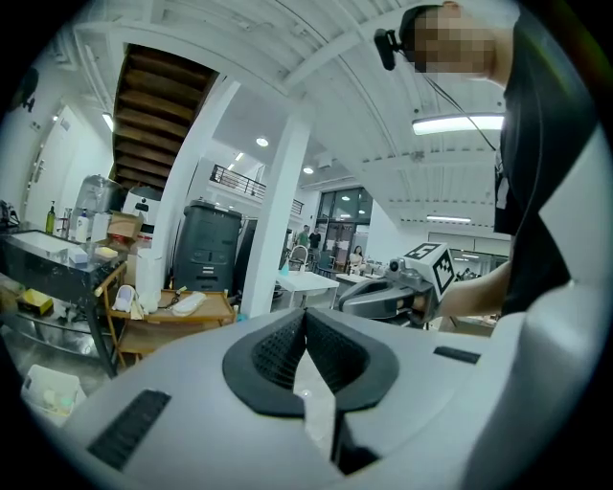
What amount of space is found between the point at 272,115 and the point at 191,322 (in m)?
3.411

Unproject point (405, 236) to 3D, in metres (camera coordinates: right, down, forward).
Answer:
(3.971, -0.164, 5.024)

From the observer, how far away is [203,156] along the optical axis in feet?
6.374

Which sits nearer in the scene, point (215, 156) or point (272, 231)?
point (272, 231)

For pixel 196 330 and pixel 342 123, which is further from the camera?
pixel 342 123

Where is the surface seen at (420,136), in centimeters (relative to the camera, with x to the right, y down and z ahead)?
(162.1, -148.1, 143.7)

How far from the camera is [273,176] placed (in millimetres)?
1364

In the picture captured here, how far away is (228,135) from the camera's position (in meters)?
2.981

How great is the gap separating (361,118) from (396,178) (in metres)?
1.705

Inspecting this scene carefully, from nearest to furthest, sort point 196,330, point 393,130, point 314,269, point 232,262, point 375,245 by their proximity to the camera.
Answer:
point 196,330 → point 232,262 → point 393,130 → point 314,269 → point 375,245

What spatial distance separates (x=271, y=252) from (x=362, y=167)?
2.507 m

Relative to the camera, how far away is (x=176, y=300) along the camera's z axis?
2.036 ft

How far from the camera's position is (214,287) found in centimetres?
125.5

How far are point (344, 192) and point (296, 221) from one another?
8.662ft

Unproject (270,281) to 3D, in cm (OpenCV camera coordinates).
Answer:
(-32.2, 38.3, 130.0)

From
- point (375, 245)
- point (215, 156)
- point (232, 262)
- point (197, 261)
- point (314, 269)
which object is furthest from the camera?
point (375, 245)

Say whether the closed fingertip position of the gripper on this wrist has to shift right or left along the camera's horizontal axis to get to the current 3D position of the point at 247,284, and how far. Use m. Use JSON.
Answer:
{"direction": "left", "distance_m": 0.562}

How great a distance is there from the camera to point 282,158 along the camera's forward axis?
131.7 cm

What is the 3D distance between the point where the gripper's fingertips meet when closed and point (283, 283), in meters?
1.227

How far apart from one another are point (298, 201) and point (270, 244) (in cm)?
548.9

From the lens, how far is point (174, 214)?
1144 millimetres

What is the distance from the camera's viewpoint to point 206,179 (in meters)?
2.041

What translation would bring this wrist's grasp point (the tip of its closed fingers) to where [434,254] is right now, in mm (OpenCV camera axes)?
(193, -33, 70)

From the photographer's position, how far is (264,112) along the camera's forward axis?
2217 mm

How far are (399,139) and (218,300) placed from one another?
2.864 m

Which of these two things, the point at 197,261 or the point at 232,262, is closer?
the point at 197,261

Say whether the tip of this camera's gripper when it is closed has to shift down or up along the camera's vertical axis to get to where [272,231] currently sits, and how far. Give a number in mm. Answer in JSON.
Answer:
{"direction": "up", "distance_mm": 143}
